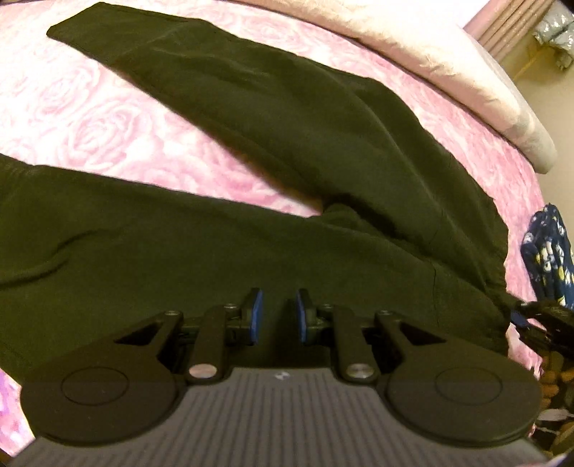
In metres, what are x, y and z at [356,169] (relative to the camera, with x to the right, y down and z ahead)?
(0.067, -0.058, 0.234)

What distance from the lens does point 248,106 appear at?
0.23 metres

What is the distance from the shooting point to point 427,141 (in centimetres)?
29.0

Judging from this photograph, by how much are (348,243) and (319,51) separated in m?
0.31

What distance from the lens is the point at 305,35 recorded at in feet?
1.12

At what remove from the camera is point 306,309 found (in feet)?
0.38

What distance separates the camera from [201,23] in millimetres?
270

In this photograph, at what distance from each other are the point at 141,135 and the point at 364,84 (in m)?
0.27

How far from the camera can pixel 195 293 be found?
155 millimetres

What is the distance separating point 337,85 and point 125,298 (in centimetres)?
28.2

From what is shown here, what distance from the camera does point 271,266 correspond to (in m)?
0.18

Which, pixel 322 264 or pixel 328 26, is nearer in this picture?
pixel 322 264

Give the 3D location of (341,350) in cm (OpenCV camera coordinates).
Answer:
(1.7, 3.4, 7.3)

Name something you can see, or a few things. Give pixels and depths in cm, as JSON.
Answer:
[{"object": "pink rose bedspread", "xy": [108, 119], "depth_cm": 19.5}, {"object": "cream quilt", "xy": [431, 61], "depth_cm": 40.6}]

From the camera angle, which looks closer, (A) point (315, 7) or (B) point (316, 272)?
(B) point (316, 272)

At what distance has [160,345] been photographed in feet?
0.23

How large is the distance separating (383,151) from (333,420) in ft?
0.84

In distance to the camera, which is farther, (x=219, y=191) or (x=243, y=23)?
(x=243, y=23)
